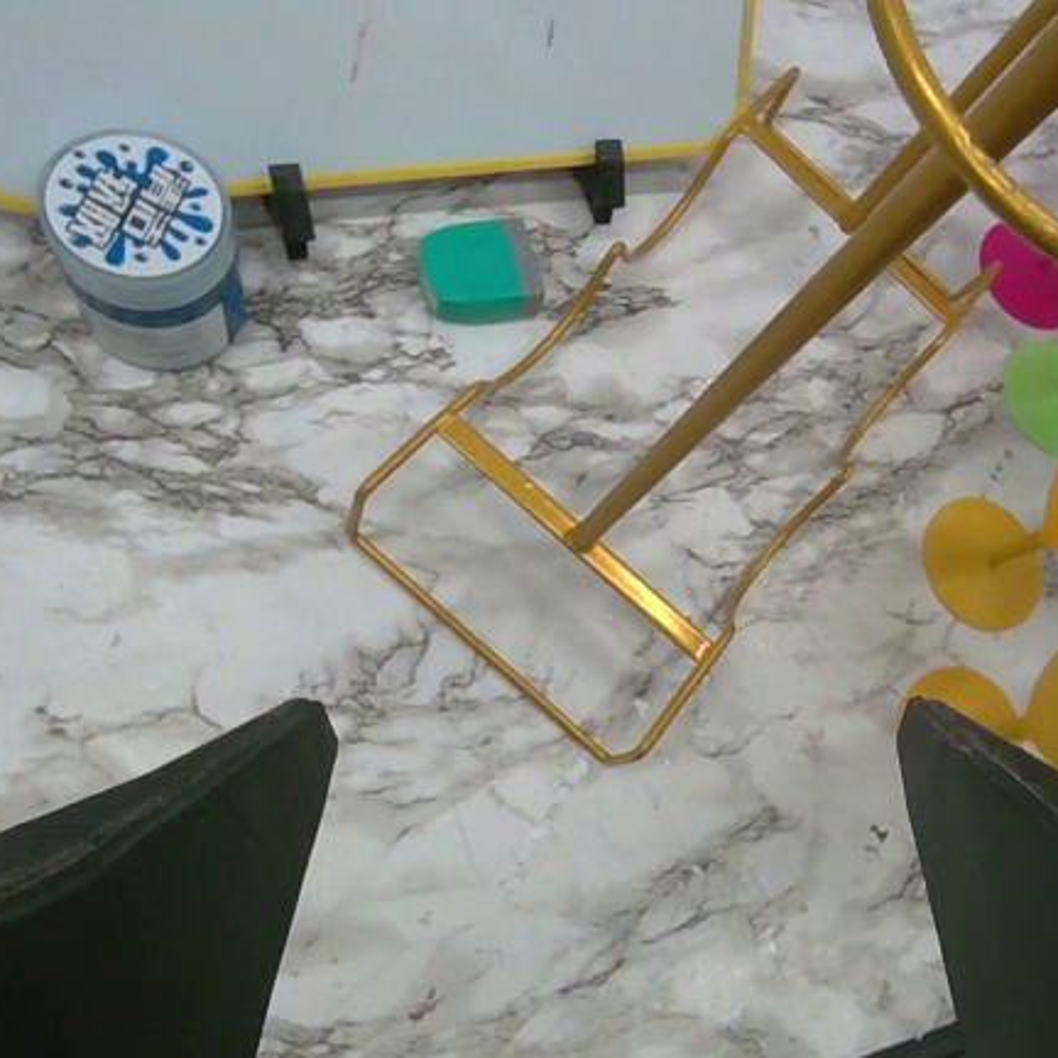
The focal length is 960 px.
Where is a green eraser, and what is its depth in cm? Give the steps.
Position in the image: (481, 268)
Opposite edges: (422, 281), (538, 264)
Size in pixels = sqrt((538 - 422)**2 + (281 - 264)**2) = 117 px
True size ~ 5.4 cm
Depth = focal length * true size / size in pixels = 960 * 5.4 / 117 = 44.3 cm
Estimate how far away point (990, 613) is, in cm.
51.2
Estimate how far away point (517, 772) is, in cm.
41.3
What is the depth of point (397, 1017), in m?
0.375
